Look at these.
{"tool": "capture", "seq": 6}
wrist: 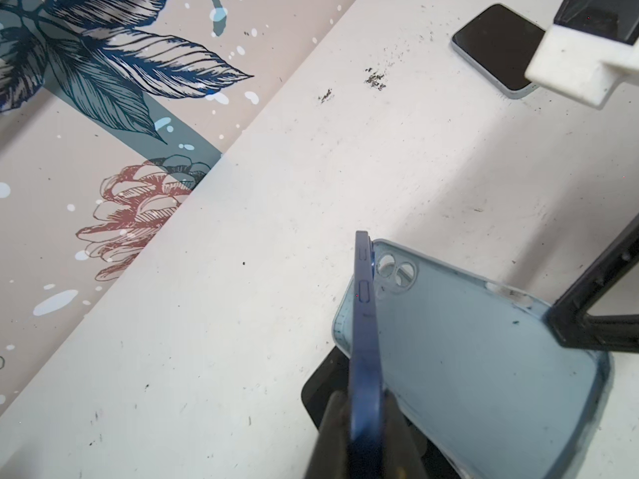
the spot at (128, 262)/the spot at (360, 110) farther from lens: The spot at (128, 262).
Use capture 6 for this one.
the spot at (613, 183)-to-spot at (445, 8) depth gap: 21.9 centimetres.
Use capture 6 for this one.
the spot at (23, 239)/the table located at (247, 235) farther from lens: The spot at (23, 239).
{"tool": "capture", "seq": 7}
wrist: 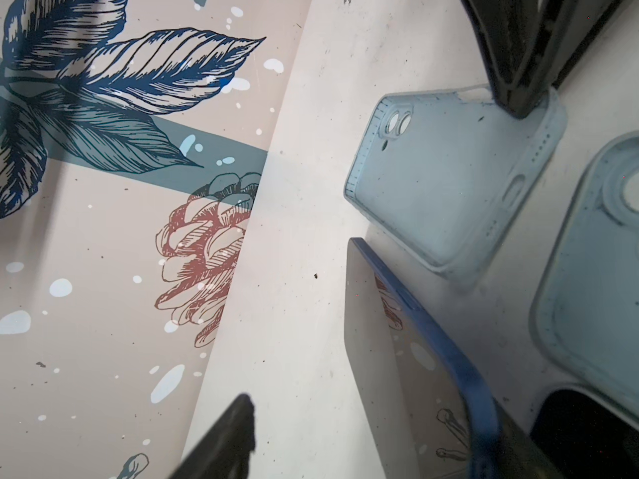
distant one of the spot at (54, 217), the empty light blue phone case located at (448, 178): The spot at (54, 217).
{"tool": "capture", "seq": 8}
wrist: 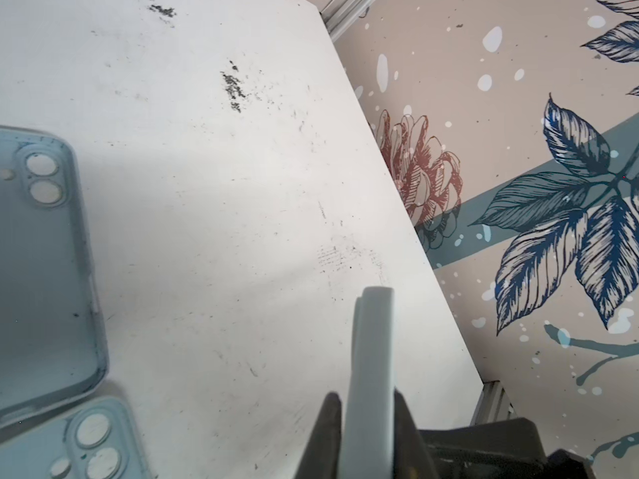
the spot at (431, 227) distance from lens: 61.9 centimetres.
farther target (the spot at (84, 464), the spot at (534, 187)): The spot at (534, 187).
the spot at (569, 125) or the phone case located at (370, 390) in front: The phone case located at (370, 390).
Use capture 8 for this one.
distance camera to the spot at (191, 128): 32.0 centimetres.
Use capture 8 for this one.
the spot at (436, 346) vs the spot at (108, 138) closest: The spot at (108, 138).
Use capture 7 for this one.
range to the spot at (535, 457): 6.7 centimetres.
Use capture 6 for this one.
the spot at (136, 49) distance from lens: 53.8 centimetres.
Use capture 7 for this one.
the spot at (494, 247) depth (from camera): 14.1 centimetres.
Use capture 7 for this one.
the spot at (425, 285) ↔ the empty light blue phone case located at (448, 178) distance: 5.5 centimetres.
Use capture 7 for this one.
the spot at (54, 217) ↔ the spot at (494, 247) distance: 51.2 centimetres.
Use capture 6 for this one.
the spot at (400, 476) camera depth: 6.6 centimetres.
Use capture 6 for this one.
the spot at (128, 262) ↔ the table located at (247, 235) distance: 30.6 centimetres.
